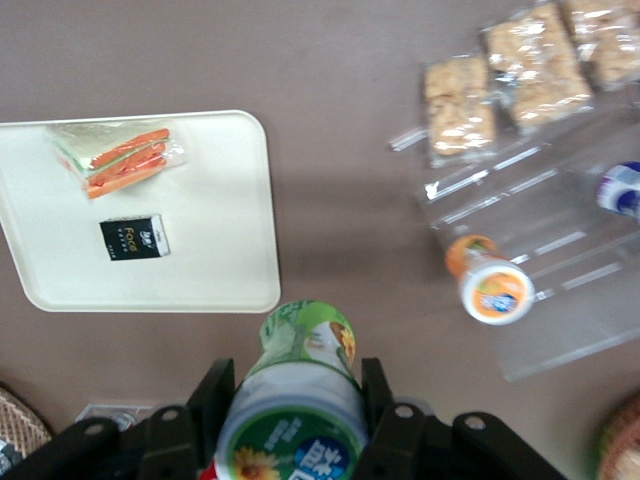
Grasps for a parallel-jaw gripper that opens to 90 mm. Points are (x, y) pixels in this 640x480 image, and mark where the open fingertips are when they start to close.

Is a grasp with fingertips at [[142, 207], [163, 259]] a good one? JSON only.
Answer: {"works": true}

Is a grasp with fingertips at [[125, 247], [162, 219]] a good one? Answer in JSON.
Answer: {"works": false, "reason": "finger_hits_object"}

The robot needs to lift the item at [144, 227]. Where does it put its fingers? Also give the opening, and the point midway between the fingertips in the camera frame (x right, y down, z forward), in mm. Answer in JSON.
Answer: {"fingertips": [[134, 262], [147, 205]], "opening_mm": 87, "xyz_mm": [-244, -7, 510]}

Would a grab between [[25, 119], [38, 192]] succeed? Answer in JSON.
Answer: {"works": false, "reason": "misses"}

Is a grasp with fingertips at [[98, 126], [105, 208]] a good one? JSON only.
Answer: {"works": true}

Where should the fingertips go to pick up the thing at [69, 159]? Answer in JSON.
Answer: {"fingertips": [[73, 189], [85, 120]]}

